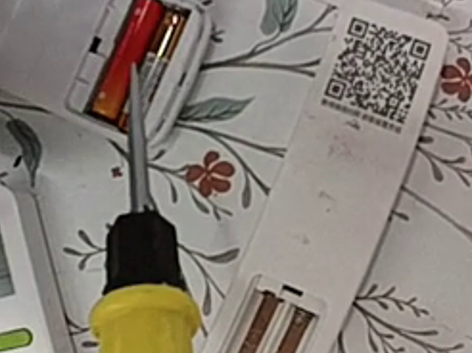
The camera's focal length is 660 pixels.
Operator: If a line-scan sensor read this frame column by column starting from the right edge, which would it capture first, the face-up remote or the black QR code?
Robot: the black QR code
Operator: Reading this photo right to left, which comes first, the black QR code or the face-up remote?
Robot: the black QR code
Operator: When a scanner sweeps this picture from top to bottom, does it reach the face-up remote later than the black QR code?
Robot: yes
